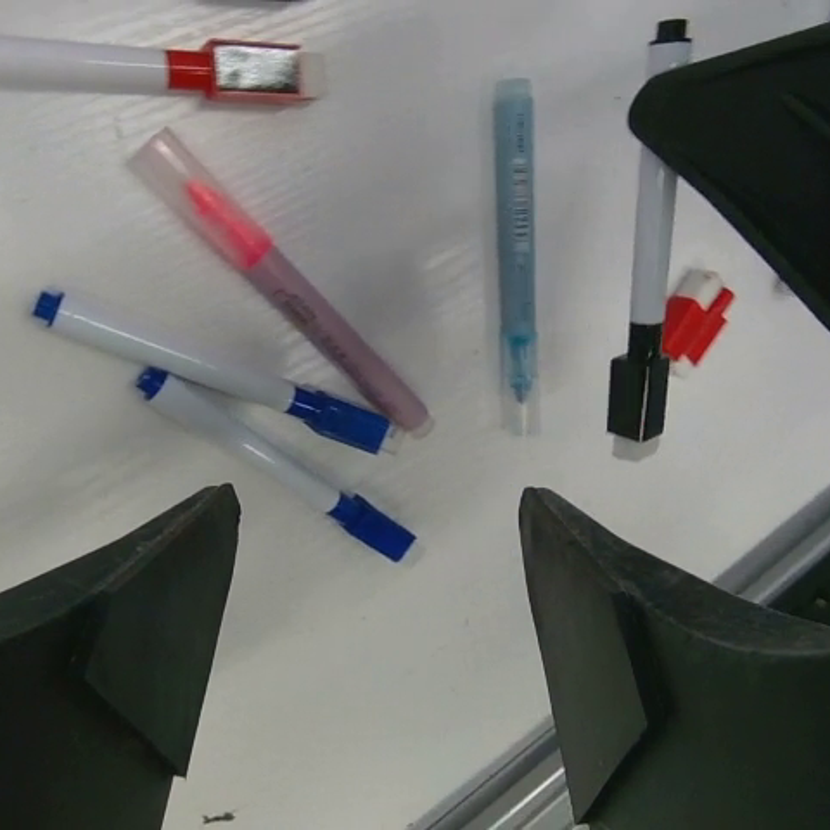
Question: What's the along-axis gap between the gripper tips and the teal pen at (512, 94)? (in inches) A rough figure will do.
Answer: 5 inches

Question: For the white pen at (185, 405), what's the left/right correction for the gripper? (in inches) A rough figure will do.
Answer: Left: 2 inches

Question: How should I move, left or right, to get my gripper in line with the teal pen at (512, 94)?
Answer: Right

